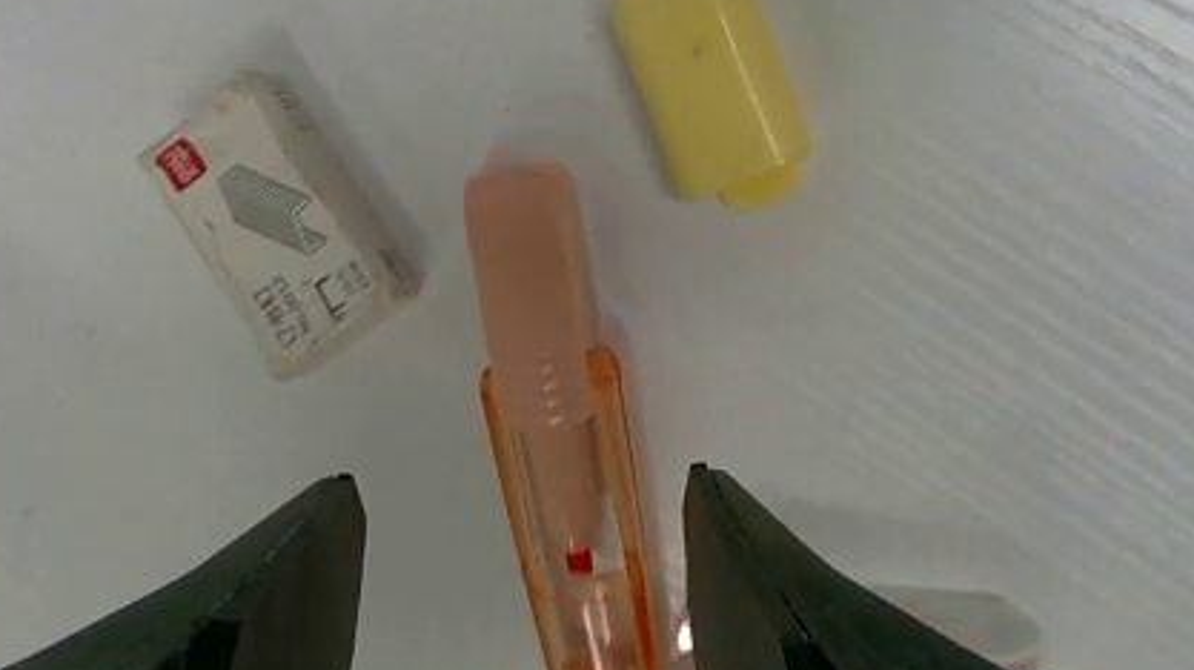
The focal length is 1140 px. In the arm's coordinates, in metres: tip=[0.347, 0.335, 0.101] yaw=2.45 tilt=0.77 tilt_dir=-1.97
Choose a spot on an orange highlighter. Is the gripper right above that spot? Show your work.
Orange highlighter: pixel (551, 385)
Spot straight below the gripper: (629, 404)
Gap right in the picture ≈ -0.013 m
Gap up in the picture ≈ 0.005 m
Picture right, in the arm's axes = (cos(yaw), sin(yaw)) = (cos(2.45), sin(2.45)) = (-0.770, 0.638)
Picture up, in the arm's axes = (-sin(yaw), cos(yaw)) = (-0.638, -0.770)
Move = gap right * picture right + gap up * picture up = -0.013 * (-0.770, 0.638) + 0.005 * (-0.638, -0.770) = (0.007, -0.012) m
Target = tip + move = (0.347, 0.335) + (0.007, -0.012) = (0.354, 0.323) m
Distance to move = sqrt(0.007^2 + (-0.012)^2) = 0.014 m
Lined up (within 0.02 m)? 0.014 < 0.02, so yes
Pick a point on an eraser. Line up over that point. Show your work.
Eraser: pixel (259, 190)
Spot straight below the gripper: (629, 404)
Gap right in the picture ≈ -0.069 m
Gap up in the picture ≈ 0.041 m
Picture right, in the arm's axes = (cos(yaw), sin(yaw)) = (cos(2.45), sin(2.45)) = (-0.770, 0.638)
Picture up, in the arm's axes = (-sin(yaw), cos(yaw)) = (-0.638, -0.770)
Move = gap right * picture right + gap up * picture up = -0.069 * (-0.770, 0.638) + 0.041 * (-0.638, -0.770) = (0.027, -0.076) m
Target = tip + move = (0.347, 0.335) + (0.027, -0.076) = (0.374, 0.259) m
Distance to move = sqrt(0.027^2 + (-0.076)^2) = 0.081 m
Already lined up (within 0.02 m)? 0.081 >= 0.02, so no
